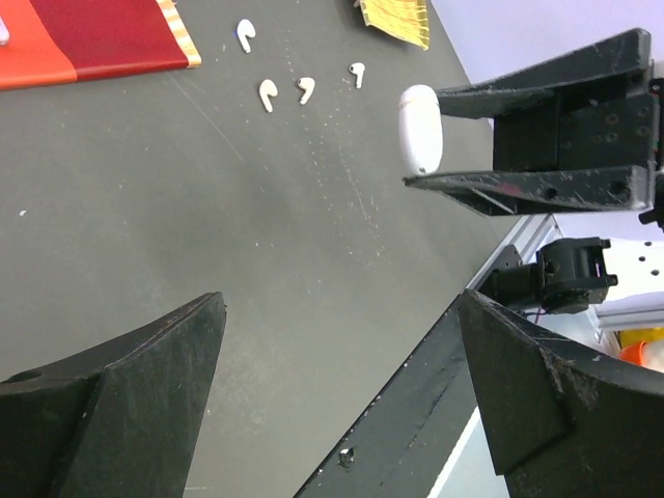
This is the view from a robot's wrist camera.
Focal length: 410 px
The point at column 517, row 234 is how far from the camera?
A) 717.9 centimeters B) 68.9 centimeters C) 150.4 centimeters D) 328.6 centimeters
B
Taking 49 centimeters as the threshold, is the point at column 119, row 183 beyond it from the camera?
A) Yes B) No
B
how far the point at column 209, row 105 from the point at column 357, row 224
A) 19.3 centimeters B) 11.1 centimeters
A
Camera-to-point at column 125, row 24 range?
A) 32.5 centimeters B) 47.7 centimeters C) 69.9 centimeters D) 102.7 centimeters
A
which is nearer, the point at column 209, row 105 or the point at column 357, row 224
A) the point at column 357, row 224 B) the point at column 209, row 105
B
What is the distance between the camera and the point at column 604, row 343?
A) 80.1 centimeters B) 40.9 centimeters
A
